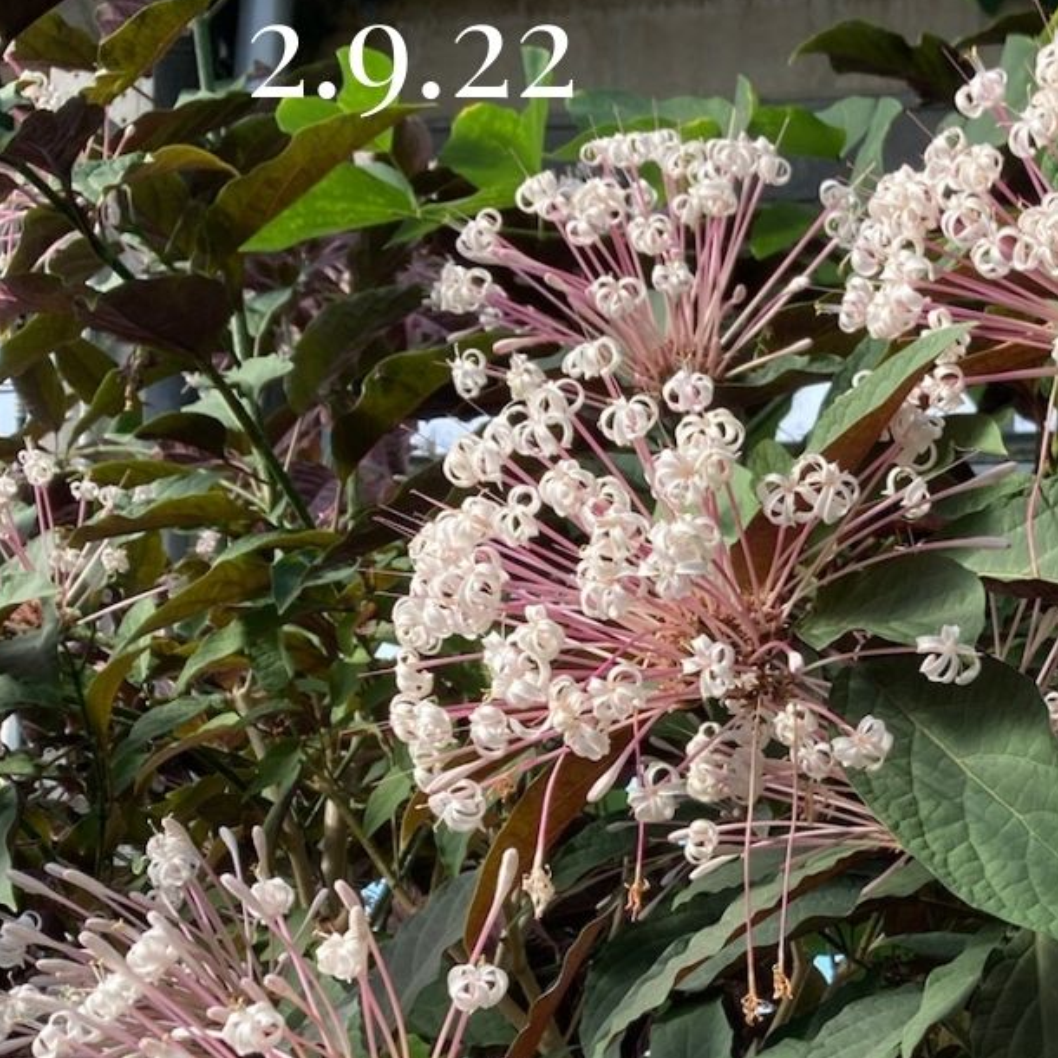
**Question:** For this image, is the camera closer to the spot at pixel [895, 680] or not, when compared with the spot at pixel [163, 188]? (Y/N)
**Answer:** Y.

**Question:** How far is the starburst flower cluster located at [661, 606] located from the spot at pixel [895, 680]?
**Answer:** Roughly 79 mm.

**Question:** How far back from the lens is the starburst flower cluster located at [661, 606]?
**Answer:** Roughly 946 mm.

**Question:** 500 mm: is the spot at pixel [1008, 982] farther than that from the camera? (Y/N)
**Answer:** Y.

